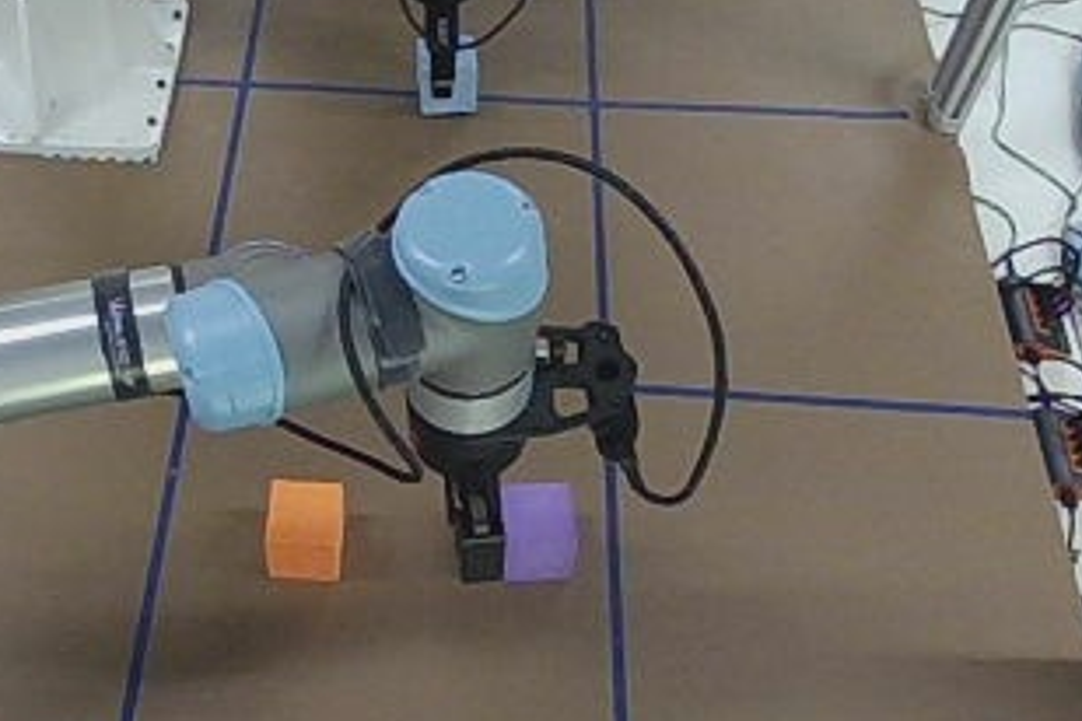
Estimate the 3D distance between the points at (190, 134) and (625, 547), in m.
0.665
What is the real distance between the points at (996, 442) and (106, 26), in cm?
99.8
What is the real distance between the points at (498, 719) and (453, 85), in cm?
70.2
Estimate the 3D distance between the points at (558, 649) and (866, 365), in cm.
43.8
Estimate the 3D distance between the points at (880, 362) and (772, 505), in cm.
21.3
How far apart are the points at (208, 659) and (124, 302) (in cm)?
42.3
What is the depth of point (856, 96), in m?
1.464
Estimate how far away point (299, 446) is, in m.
1.191
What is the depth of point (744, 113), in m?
1.449
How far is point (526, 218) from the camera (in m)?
0.629
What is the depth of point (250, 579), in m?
1.115
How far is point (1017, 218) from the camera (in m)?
1.496
